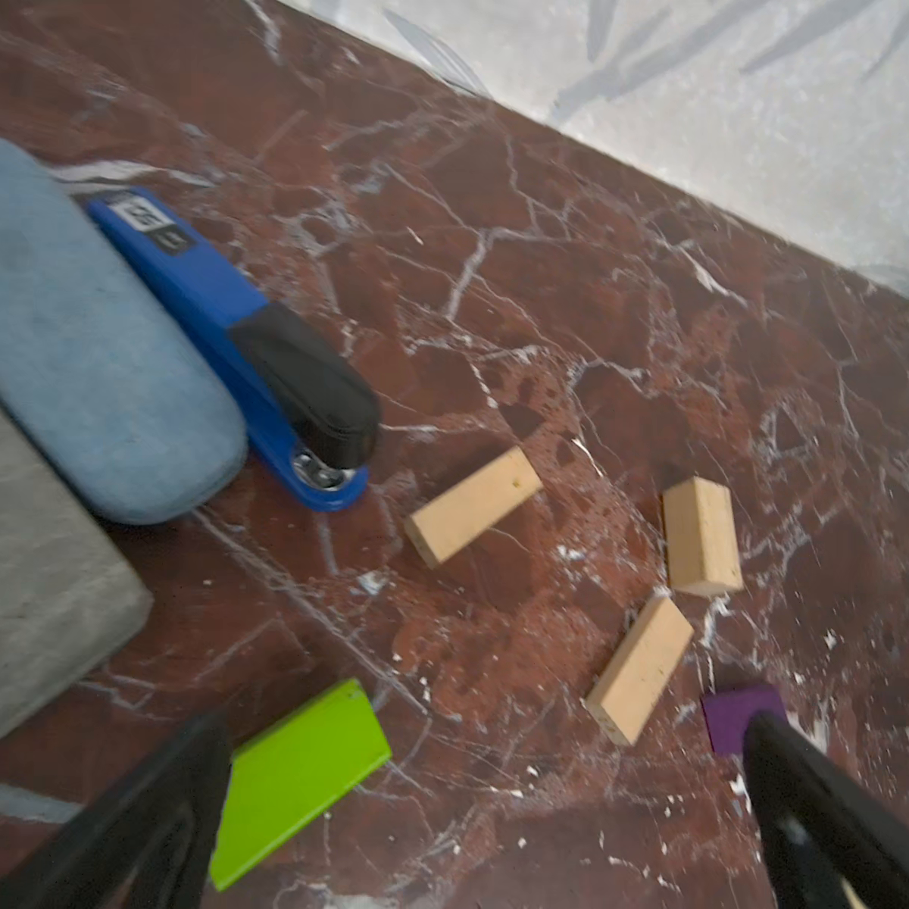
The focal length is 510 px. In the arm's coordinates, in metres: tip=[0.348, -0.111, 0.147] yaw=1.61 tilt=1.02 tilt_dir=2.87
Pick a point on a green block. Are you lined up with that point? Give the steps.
Green block: at (320, 752)
Spot straight below the gripper: (346, 744)
Error right in the image ≈ -0.009 m
Error up in the image ≈ -0.002 m
Image right, in the arm's axes = (cos(yaw), sin(yaw)) = (cos(1.61), sin(1.61)) = (-0.039, 0.999)
Image up, in the arm's axes = (-sin(yaw), cos(yaw)) = (-0.999, -0.039)
Move = error right × image right + error up × image up = -0.009 × (-0.039, 0.999) + (-0.002) × (-0.999, -0.039) = (0.002, -0.009) m
Goal = tip + move = (0.348, -0.111) + (0.002, -0.009) = (0.350, -0.120) m
Distance to move = √(0.002² + (-0.009)²) = 0.009 m
Lined up (within 0.02 m)? 0.009 < 0.02, so yes
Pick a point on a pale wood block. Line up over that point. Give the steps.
Pale wood block: at (445, 525)
Spot straight below the gripper: (346, 744)
Error right in the image ≈ 0.039 m
Error up in the image ≈ 0.087 m
Image right, in the arm's axes = (cos(yaw), sin(yaw)) = (cos(1.61), sin(1.61)) = (-0.039, 0.999)
Image up, in the arm's axes = (-sin(yaw), cos(yaw)) = (-0.999, -0.039)
Move = error right × image right + error up × image up = 0.039 × (-0.039, 0.999) + 0.087 × (-0.999, -0.039) = (-0.088, 0.036) m
Goal = tip + move = (0.348, -0.111) + (-0.088, 0.036) = (0.260, -0.075) m
Distance to move = √((-0.088)² + 0.036²) = 0.095 m
Lined up to begin with (within 0.02 m)? 0.095 ≥ 0.02, so no
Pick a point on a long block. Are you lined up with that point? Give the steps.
Long block: at (703, 560)
Spot straight below the gripper: (346, 744)
Error right in the image ≈ 0.196 m
Error up in the image ≈ 0.086 m
Image right, in the arm's axes = (cos(yaw), sin(yaw)) = (cos(1.61), sin(1.61)) = (-0.039, 0.999)
Image up, in the arm's axes = (-sin(yaw), cos(yaw)) = (-0.999, -0.039)
Move = error right × image right + error up × image up = 0.196 × (-0.039, 0.999) + 0.086 × (-0.999, -0.039) = (-0.094, 0.192) m
Goal = tip + move = (0.348, -0.111) + (-0.094, 0.192) = (0.254, 0.081) m
Distance to move = √((-0.094)² + 0.192²) = 0.214 m
Lined up (within 0.02 m)? 0.214 ≥ 0.02, so no
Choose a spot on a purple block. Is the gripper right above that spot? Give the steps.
Purple block: at (729, 708)
Spot straight below the gripper: (346, 744)
Error right in the image ≈ 0.218 m
Error up in the image ≈ 0.014 m
Image right, in the arm's axes = (cos(yaw), sin(yaw)) = (cos(1.61), sin(1.61)) = (-0.039, 0.999)
Image up, in the arm's axes = (-sin(yaw), cos(yaw)) = (-0.999, -0.039)
Move = error right × image right + error up × image up = 0.218 × (-0.039, 0.999) + 0.014 × (-0.999, -0.039) = (-0.022, 0.217) m
Goal = tip + move = (0.348, -0.111) + (-0.022, 0.217) = (0.326, 0.106) m
Distance to move = √((-0.022)² + 0.217²) = 0.218 m
Lined up (within 0.02 m)? 0.218 ≥ 0.02, so no
